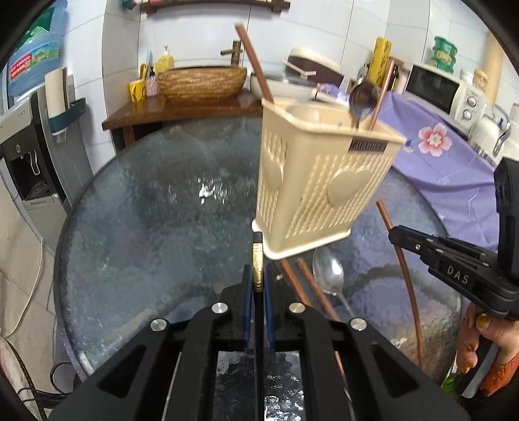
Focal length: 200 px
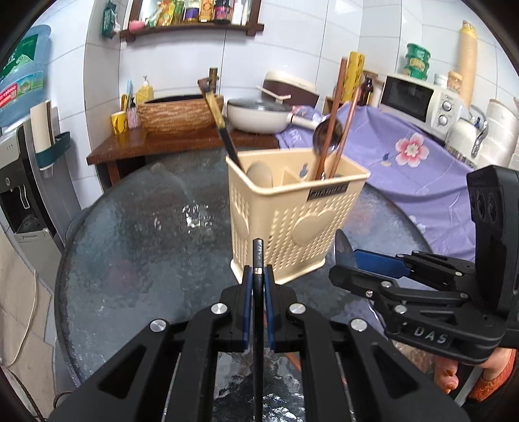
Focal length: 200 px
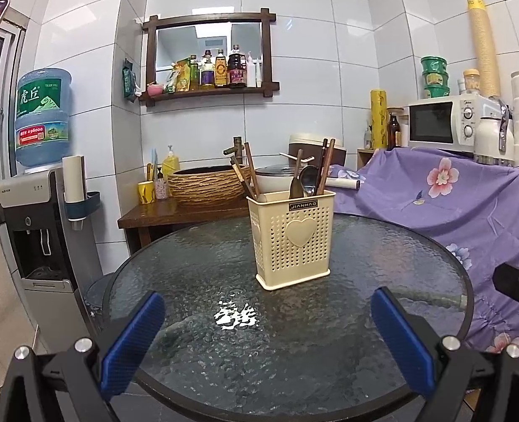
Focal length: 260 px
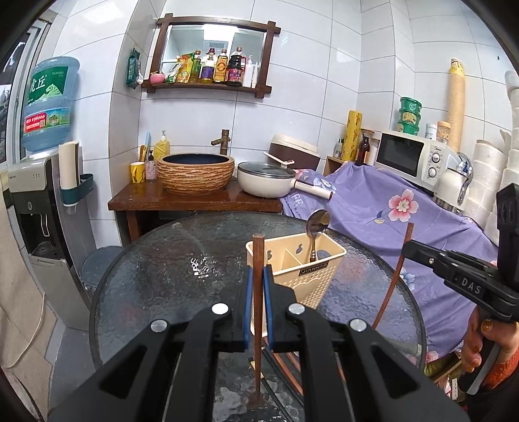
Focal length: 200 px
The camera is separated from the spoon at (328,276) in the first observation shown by 20.4 centimetres.
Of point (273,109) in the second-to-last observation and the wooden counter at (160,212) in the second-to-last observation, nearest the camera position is the wooden counter at (160,212) in the second-to-last observation.
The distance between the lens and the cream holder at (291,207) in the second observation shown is 16.2 centimetres.
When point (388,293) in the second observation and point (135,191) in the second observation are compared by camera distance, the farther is point (135,191) in the second observation.
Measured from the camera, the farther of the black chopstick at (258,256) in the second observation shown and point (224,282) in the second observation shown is point (224,282) in the second observation shown.
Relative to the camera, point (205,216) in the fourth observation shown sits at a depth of 69.6 centimetres.
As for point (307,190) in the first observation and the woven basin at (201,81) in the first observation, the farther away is the woven basin at (201,81) in the first observation.
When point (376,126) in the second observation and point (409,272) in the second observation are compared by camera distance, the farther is point (376,126) in the second observation.
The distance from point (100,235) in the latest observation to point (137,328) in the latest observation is 81.1 centimetres.
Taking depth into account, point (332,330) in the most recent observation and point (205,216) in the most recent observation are 66.7 centimetres apart.
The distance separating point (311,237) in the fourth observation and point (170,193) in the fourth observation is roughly 74.5 centimetres.
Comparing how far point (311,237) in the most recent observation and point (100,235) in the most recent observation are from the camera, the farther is point (100,235) in the most recent observation.
